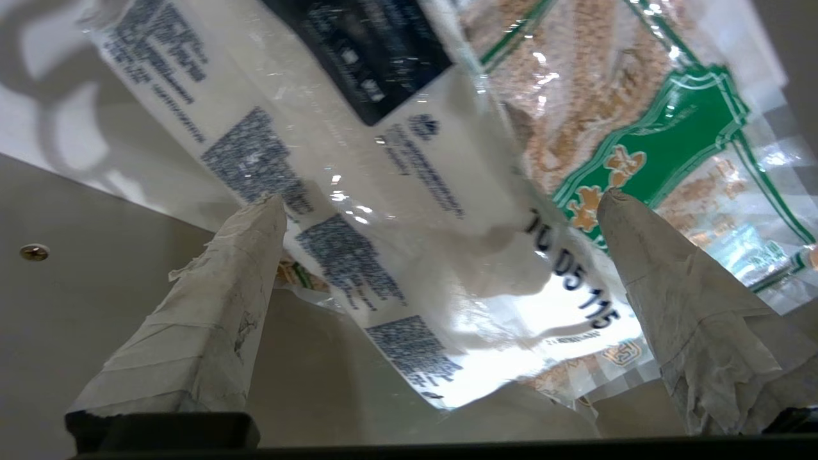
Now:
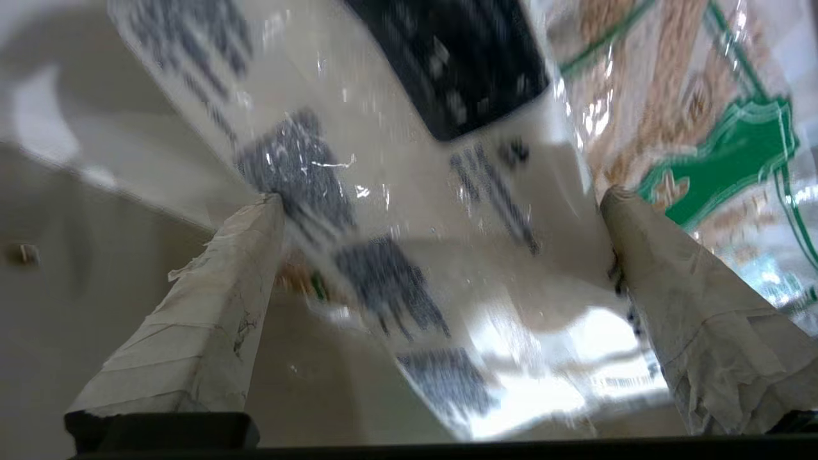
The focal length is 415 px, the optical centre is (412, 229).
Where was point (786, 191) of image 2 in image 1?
[751, 158]
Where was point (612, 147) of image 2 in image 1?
[551, 125]
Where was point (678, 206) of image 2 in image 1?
[638, 180]
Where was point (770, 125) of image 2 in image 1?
[713, 93]
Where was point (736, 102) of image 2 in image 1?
[673, 74]
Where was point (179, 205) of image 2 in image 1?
[172, 209]
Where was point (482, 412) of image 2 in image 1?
[448, 379]
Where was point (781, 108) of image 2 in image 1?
[719, 77]
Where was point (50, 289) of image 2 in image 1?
[61, 282]
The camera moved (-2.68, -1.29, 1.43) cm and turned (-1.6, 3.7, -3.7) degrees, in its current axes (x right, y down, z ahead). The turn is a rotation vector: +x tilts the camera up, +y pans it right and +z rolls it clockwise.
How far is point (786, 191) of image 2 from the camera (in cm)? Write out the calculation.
In image 1: (751, 158)
Lens distortion: small
Without the rotation = (751, 158) rotated by (1.6, -3.7, 3.7) degrees = (714, 170)
Disparity in x = 714 − 786 = -72 px
Pixels from centre = 714 − 412 = 302 px
Depth = (focal length × move right − pixels from centre × move ahead) / disparity = (415 × (-2.68) − 302 × 1.43) / (-72) = (-1112.2 − 431.86) / (-72) = -1544.06 / (-72) = 21.4 cm
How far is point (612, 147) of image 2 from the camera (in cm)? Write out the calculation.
In image 1: (551, 125)
Lens distortion: small
Without the rotation = (551, 125) rotated by (1.6, -3.7, 3.7) degrees = (529, 123)
Disparity in x = 529 − 612 = -83 px
Pixels from centre = 529 − 412 = 117 px
Depth = (focal length × move right − pixels from centre × move ahead) / disparity = (415 × (-2.68) − 117 × 1.43) / (-83) = (-1112.2 − 167.31) / (-83) = -1279.51 / (-83) = 15.4 cm
